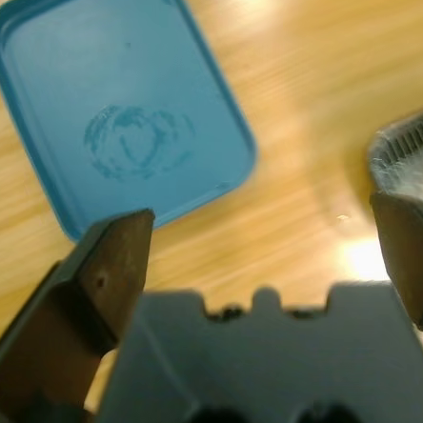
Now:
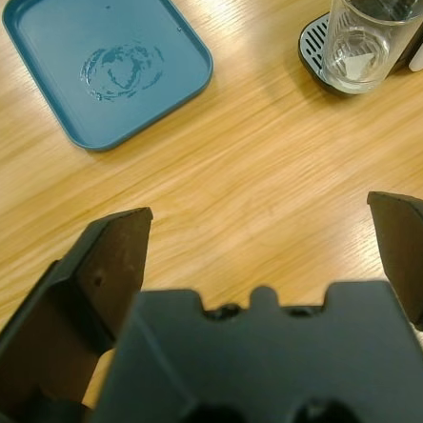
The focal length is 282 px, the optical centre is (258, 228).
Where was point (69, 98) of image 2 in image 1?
[66, 167]
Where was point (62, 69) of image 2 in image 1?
[59, 124]
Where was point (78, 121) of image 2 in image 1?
[76, 201]
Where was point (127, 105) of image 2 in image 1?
[141, 188]
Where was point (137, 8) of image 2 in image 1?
[165, 54]
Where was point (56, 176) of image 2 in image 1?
[43, 270]
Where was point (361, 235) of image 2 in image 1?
hidden
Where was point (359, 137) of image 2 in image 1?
hidden
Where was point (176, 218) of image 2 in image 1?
hidden
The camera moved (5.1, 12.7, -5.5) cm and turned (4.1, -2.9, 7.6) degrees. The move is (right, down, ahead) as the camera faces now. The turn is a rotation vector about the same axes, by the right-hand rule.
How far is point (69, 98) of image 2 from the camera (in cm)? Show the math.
In image 1: (66, 167)
Lens distortion: small
With the camera's turn undone = (66, 167) rotated by (-4.1, 2.9, -7.6) degrees = (83, 213)
Parallax in y = 213 - 98 = 115 px
Pixels from centre = 213 - 228 = -15 px
Depth = (focal length × move down - pixels from centre × move ahead) / parallax = (282 × 12.7 - (-15) × (-5.5)) / 115 = (3581.4 - 82.5) / 115 = 3498.9 / 115 = 30.4 cm
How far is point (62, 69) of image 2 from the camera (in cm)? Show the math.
In image 1: (59, 124)
Lens distortion: small
With the camera's turn undone = (59, 124) rotated by (-4.1, 2.9, -7.6) degrees = (73, 174)
Parallax in y = 174 - 69 = 105 px
Pixels from centre = 174 - 228 = -54 px
Depth = (focal length × move down - pixels from centre × move ahead) / parallax = (282 × 12.7 - (-54) × (-5.5)) / 105 = (3581.4 - 297) / 105 = 3284.4 / 105 = 31.3 cm
